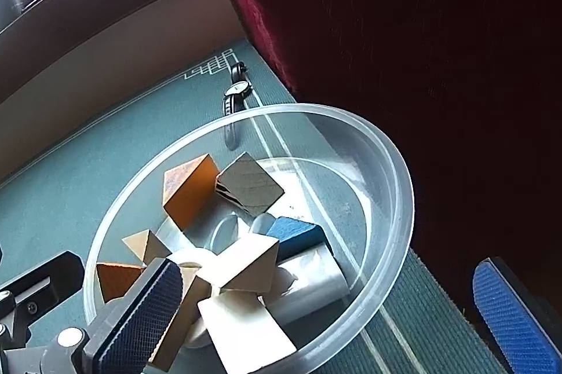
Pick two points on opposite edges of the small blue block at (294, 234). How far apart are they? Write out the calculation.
Real span ≈ 2.1 cm
Opposite edges: (287, 217), (302, 252)
Span in pixels = √((302 - 287)² + (252 - 217)²) = 38 px
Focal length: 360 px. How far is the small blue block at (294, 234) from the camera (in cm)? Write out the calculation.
Distance = focal length × real span / span in pixels = 360 × 2.1 / 38 = 19.9 cm
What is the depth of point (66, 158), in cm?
43.0
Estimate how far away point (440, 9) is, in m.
0.401
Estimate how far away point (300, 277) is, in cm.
17.4
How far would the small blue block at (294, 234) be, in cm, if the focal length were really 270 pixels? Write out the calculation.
Distance = focal length × real span / span in pixels = 270 × 2.1 / 38 = 14.9 cm
